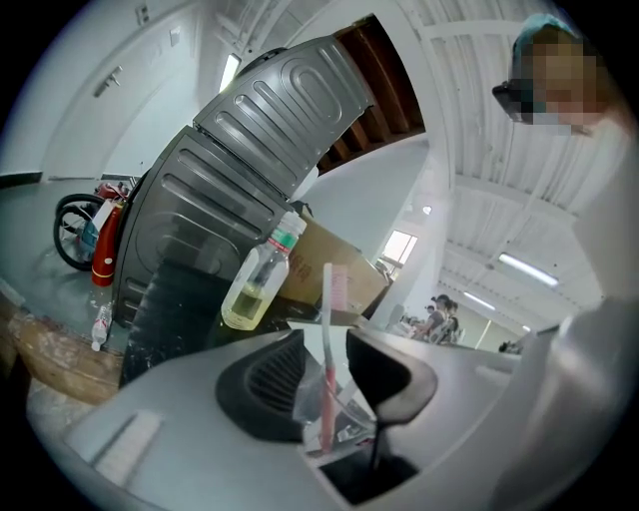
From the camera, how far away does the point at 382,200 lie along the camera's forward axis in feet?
4.418

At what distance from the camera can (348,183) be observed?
5.585 feet

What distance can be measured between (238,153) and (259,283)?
500 mm

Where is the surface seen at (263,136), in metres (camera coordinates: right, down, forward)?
(-0.223, -0.447, 0.447)

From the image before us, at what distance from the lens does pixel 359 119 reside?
4.375ft

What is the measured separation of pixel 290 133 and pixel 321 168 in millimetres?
1611

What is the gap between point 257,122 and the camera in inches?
16.16

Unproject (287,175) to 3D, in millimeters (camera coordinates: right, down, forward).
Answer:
(-151, -339, 570)

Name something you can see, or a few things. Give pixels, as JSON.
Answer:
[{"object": "clear cup", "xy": [305, 399]}]

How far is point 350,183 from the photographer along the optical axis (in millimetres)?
1684

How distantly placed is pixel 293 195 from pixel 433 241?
1.928 m

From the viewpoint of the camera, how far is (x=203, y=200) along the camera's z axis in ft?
1.376

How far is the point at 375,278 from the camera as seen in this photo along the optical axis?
82.3 cm

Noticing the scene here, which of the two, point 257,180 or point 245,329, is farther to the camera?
point 257,180

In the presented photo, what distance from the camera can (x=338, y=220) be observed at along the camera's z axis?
61.24 inches

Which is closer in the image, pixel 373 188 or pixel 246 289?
pixel 246 289

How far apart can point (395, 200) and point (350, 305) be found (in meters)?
1.055
